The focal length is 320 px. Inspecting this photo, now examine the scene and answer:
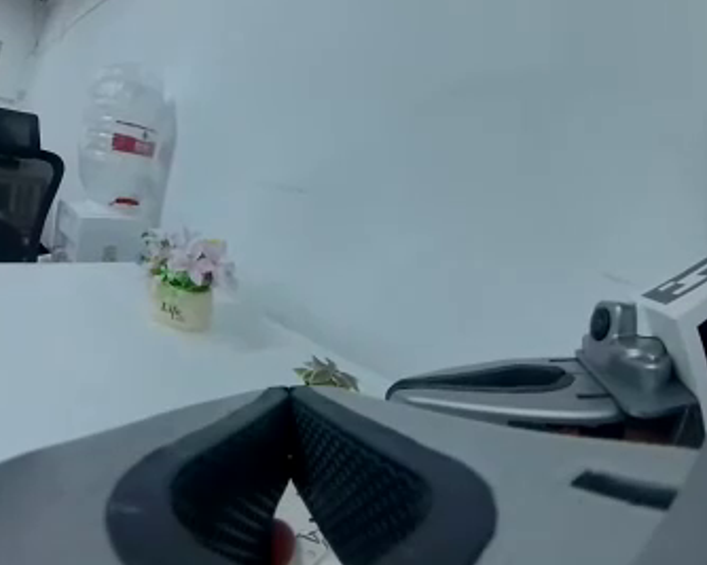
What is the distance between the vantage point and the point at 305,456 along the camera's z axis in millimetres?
103

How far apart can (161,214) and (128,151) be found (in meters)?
0.259

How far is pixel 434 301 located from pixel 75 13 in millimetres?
3644

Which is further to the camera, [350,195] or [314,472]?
[350,195]

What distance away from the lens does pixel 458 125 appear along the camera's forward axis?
58.7 centimetres

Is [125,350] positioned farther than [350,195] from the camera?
No

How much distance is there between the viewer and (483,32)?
536 mm

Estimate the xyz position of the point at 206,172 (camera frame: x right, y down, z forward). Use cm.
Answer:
(-45.3, -34.1, 88.2)

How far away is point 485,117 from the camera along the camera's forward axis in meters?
0.564

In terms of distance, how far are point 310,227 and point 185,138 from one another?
61.7 cm

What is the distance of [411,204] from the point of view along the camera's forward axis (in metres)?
0.641

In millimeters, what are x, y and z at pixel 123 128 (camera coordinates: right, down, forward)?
(-734, -494, 784)

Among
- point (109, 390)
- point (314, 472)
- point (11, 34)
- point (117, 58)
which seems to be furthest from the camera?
point (11, 34)

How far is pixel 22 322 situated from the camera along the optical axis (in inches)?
13.44

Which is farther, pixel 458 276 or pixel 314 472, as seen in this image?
pixel 458 276

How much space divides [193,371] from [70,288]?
1.150ft

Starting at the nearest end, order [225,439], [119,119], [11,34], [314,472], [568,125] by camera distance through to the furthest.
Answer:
[225,439], [314,472], [568,125], [119,119], [11,34]

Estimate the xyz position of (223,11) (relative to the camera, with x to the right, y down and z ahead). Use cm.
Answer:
(-42.0, -95.5, 81.7)

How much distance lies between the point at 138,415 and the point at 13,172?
105.7 cm

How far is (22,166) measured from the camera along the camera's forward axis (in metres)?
0.664

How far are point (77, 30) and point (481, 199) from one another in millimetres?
3189

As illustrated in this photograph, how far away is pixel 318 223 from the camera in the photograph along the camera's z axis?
73.2 centimetres

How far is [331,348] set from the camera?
2.422 ft
